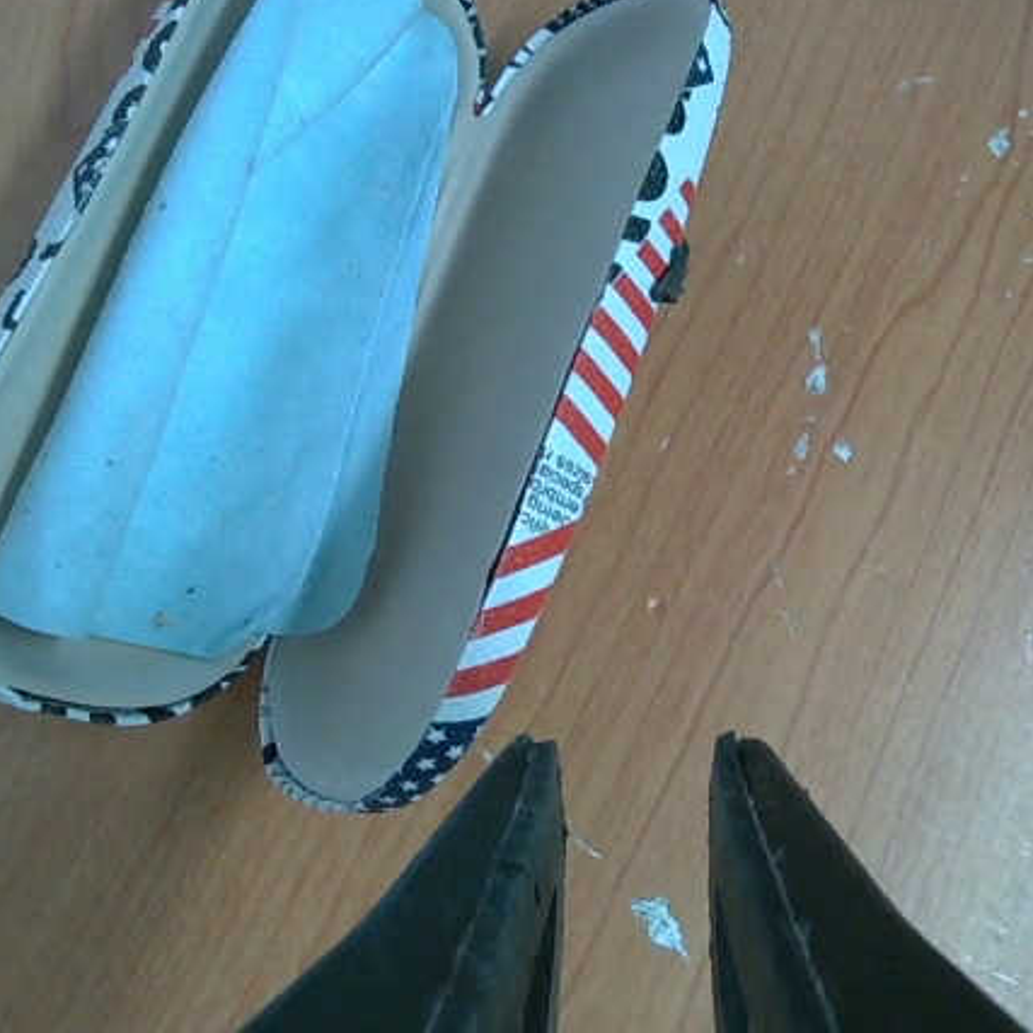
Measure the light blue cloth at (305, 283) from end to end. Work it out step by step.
Actual size ≈ 13.4 cm
Opposite edges: (139, 642), (430, 15)
Size in pixels = sqrt((430 - 139)^2 + (642 - 15)^2) = 691 px
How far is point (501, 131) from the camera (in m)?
0.201
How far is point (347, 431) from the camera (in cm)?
17.6
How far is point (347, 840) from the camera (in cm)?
17.0
